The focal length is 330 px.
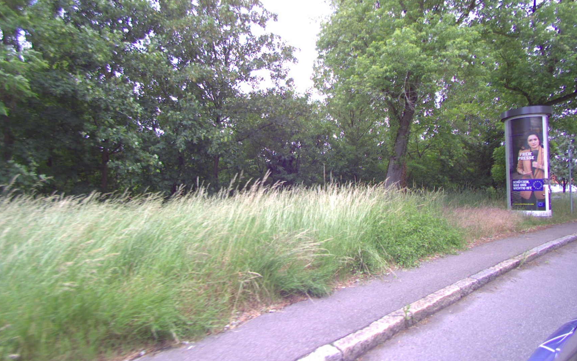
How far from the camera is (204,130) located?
12977mm

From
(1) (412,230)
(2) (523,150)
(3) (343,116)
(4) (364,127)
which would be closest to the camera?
(1) (412,230)

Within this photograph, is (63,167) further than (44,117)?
Yes

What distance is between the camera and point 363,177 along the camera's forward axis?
26.3 meters

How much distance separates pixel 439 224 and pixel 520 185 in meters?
6.98

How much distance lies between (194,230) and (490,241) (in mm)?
6721

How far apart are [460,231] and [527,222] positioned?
14.9 feet

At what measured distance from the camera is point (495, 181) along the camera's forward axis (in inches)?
813

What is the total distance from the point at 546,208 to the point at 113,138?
49.8 ft

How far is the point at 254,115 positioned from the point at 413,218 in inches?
583

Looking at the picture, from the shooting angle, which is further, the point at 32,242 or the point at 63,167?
the point at 63,167

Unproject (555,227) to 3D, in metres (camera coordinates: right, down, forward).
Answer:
(7.94, 1.36, 10.08)

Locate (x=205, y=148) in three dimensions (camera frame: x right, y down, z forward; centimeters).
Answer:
(-349, -128, 1401)

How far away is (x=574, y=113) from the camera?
16916 mm

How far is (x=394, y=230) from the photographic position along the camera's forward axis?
20.0ft

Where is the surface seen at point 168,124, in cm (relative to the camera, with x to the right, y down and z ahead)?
(-464, -207, 1284)

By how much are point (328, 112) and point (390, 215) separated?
23.4 metres

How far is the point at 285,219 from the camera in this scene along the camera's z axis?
662 centimetres

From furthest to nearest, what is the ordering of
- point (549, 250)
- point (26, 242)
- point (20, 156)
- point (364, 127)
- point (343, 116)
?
point (364, 127), point (343, 116), point (20, 156), point (549, 250), point (26, 242)

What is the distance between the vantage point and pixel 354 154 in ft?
76.1

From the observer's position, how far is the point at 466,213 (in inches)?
378

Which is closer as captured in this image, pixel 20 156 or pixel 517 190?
pixel 20 156

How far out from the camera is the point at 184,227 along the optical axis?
5.00m
